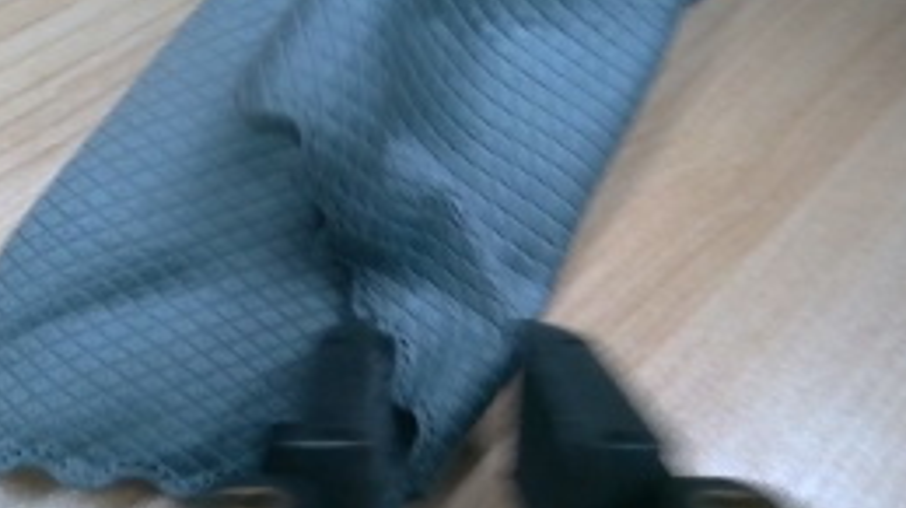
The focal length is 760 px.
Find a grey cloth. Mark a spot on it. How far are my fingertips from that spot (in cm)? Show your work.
Where the fingertips would meet: at (435, 391), depth ≈ 11.4 cm
Grey cloth: at (337, 169), depth ≈ 8.9 cm
Forward = object depth - fingertip depth = 8.9 - 11.4 = -2.5 cm
Right of the fingertips ≈ -1.4 cm
Down from the fingertips ≈ -2.7 cm
Straight-line distance = √(forward² + right² + down²) = √((-2.5)² + (-1.4)² + (-2.7)²) = 3.9 cm
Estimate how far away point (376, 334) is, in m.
0.094
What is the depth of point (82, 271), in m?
0.090
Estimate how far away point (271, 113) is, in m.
0.085
